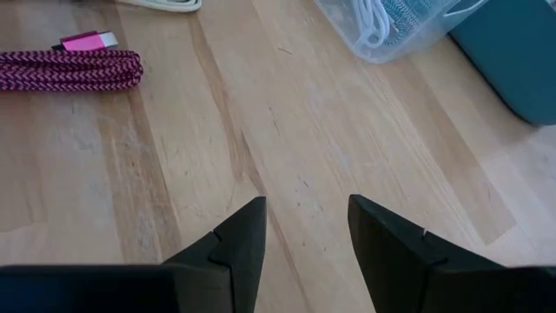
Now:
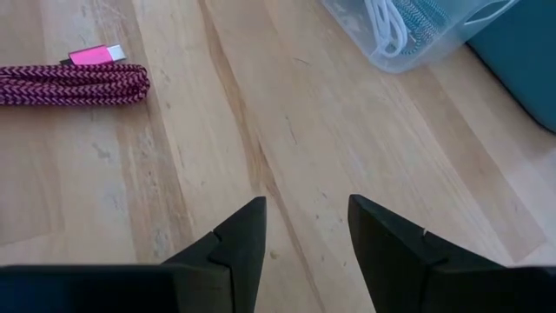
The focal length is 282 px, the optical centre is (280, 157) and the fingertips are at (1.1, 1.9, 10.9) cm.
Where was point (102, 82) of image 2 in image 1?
[96, 67]
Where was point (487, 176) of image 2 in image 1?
[462, 162]
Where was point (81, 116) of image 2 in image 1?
[64, 105]
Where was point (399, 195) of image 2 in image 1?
[378, 183]
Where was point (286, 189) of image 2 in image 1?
[268, 178]
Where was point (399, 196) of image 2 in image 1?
[378, 184]
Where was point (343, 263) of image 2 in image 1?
[323, 248]
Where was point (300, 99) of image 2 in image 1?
[283, 89]
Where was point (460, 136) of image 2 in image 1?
[438, 124]
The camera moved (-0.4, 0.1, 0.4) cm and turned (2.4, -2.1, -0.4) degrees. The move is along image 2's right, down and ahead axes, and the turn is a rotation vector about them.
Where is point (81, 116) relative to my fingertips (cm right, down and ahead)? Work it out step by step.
In image 1: (64, 105)
Lens distortion: small
Corrected for the turn = (64, 105) rotated by (-2.4, 2.1, 0.4) degrees = (82, 117)
Disparity in x = 82 - 81 = 1 px, too small to triangulate
Depth ~ 13.4 cm
Right of the camera ~ -9.6 cm
Down from the camera ~ -1.9 cm
From the fingertips = (right, down, depth) - fingertips = (-9.6, -1.9, 13.4) - (1.1, 1.9, 10.9) = (-10.7, -3.8, 2.5) cm
Is that point where the fingertips would close? no
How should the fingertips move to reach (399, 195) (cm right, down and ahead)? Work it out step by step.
In image 1: (378, 183)
Lens distortion: small
Corrected for the turn = (378, 183) rotated by (-2.4, 2.1, 0.4) degrees = (390, 196)
Disparity in x = 390 - 399 = -9 px, too small to triangulate
Depth ~ 17.7 cm
Right of the camera = (x - centre x) * depth / focal length = (399 - 280) * 17.7 / 282 = 7.5 cm
Down from the camera = (y - centre y) * depth / focal length = (195 - 157) * 17.7 / 282 = 2.4 cm
From the fingertips = (right, down, depth) - fingertips = (7.5, 2.4, 17.7) - (1.1, 1.9, 10.9) = (6.4, 0.5, 6.8) cm
Is that point where the fingertips would close? no
